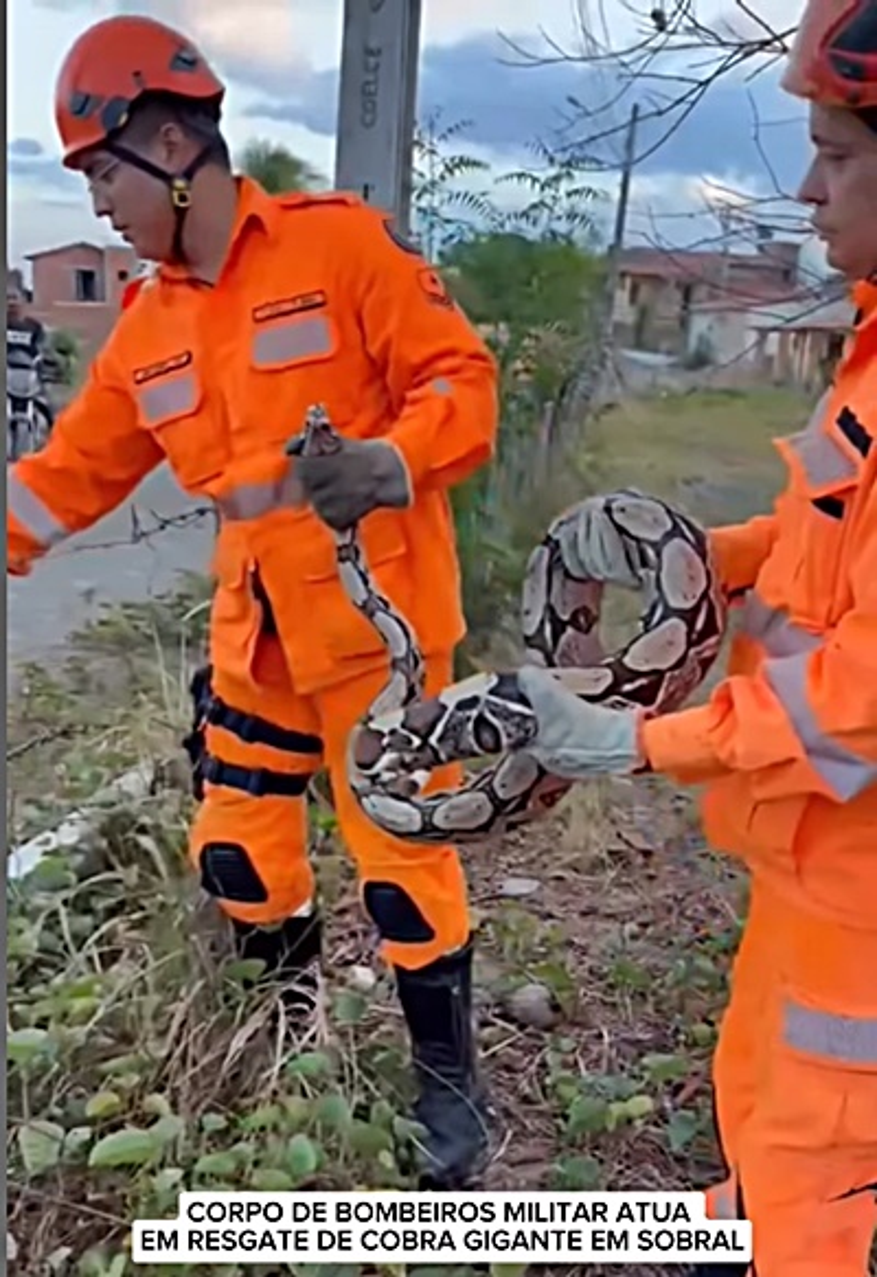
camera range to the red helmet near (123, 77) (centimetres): 373
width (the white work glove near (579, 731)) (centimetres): 11
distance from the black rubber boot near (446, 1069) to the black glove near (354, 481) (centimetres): 110
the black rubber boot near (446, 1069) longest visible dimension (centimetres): 37
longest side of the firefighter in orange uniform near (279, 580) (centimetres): 182
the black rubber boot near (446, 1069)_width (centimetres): 10
